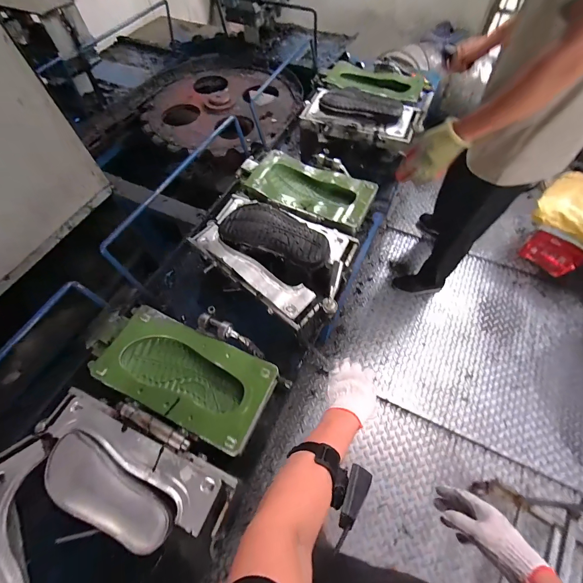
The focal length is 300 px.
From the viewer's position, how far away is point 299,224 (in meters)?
0.720

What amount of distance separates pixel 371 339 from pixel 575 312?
3.200 ft

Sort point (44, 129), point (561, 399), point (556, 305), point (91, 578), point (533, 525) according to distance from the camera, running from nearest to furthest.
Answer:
point (91, 578) < point (44, 129) < point (533, 525) < point (561, 399) < point (556, 305)

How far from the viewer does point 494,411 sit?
49.02 inches

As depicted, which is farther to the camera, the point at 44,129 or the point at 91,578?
the point at 44,129

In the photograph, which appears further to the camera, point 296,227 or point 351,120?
point 351,120

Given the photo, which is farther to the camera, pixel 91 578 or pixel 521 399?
pixel 521 399

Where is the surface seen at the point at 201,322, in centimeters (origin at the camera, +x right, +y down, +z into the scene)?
(-19.0, 6.6, 63.7)

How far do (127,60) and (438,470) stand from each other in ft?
7.595

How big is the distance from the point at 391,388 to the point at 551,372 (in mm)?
697

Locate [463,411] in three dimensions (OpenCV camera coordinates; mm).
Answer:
(714, 496, 1255)

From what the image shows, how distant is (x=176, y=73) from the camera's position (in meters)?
1.485

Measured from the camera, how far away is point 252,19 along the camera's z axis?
4.696 feet

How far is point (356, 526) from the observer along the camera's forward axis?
1.104m

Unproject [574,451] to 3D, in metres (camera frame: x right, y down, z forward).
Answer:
(1.110, 0.626, 1.186)

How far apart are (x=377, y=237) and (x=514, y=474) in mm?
1189

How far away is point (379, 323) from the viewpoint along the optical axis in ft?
4.777

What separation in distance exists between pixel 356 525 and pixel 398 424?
39.5 cm

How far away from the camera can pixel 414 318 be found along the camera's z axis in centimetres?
145.8

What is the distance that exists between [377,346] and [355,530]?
0.708 m

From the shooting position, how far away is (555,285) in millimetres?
1495

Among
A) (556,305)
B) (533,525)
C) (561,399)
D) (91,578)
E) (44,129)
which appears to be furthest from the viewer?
(556,305)

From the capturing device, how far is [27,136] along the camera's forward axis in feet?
2.904
